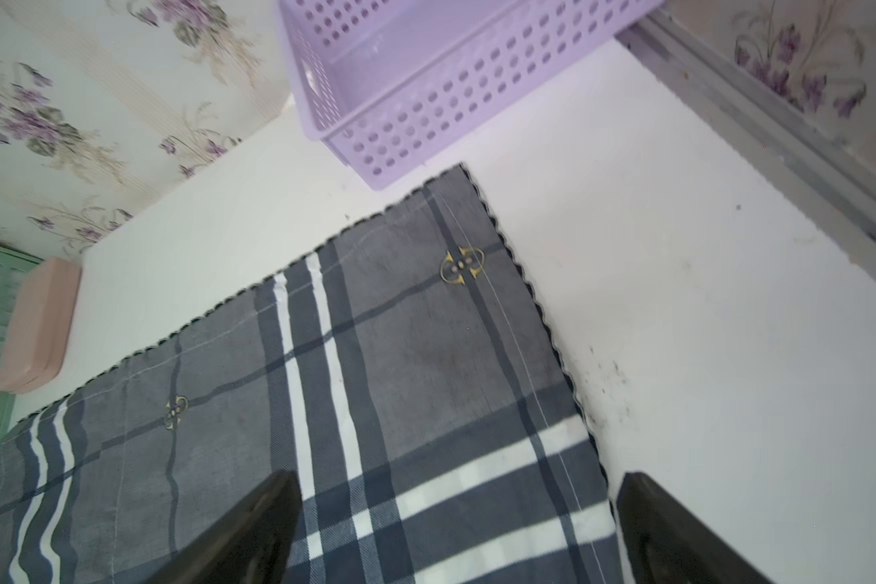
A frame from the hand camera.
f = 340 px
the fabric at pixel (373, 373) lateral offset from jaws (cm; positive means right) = -6.1
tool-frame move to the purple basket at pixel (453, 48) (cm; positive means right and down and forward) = (+0.3, -13.5, +26.2)
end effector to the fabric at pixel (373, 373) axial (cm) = 15.5
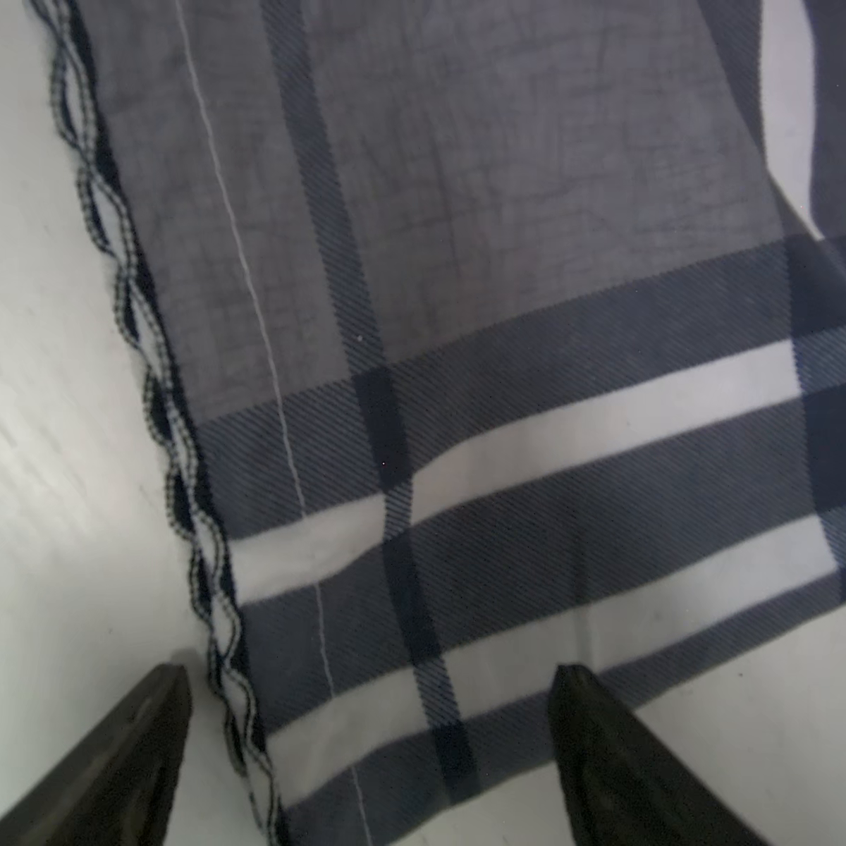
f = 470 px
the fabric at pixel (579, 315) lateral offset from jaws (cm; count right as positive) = +5.1
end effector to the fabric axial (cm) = 4.6
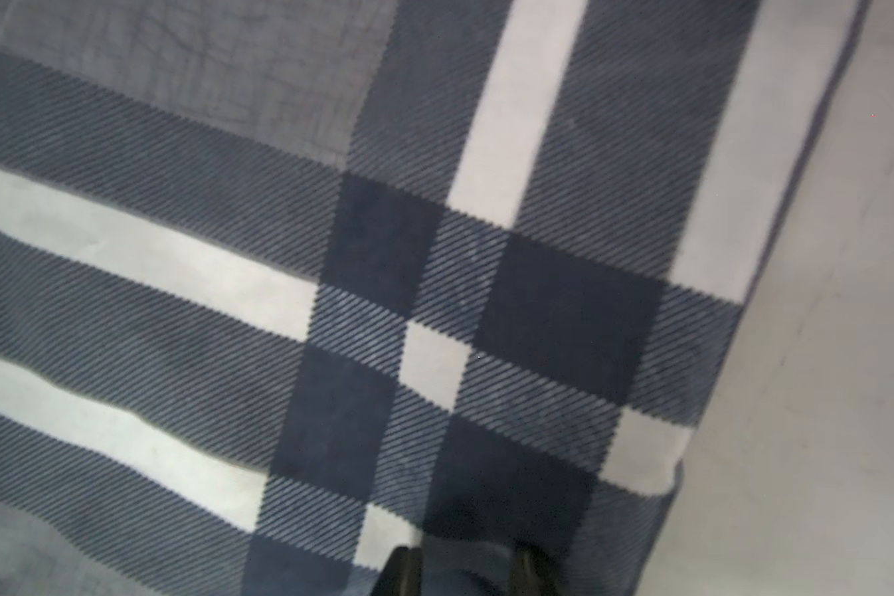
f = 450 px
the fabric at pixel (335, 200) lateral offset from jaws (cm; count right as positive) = -2.5
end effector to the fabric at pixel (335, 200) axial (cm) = 3.1
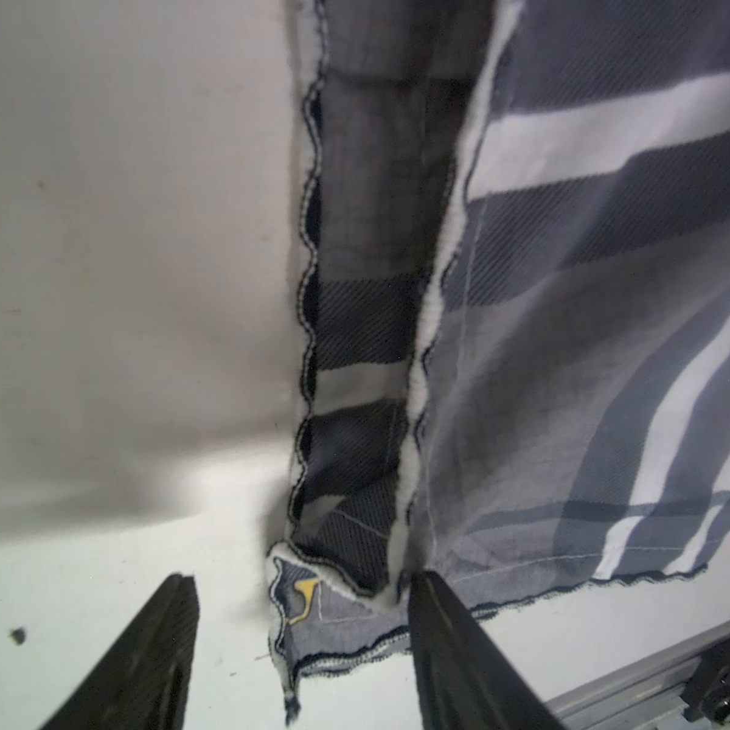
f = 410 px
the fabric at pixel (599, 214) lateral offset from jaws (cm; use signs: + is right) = +6.4
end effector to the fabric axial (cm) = 3.2
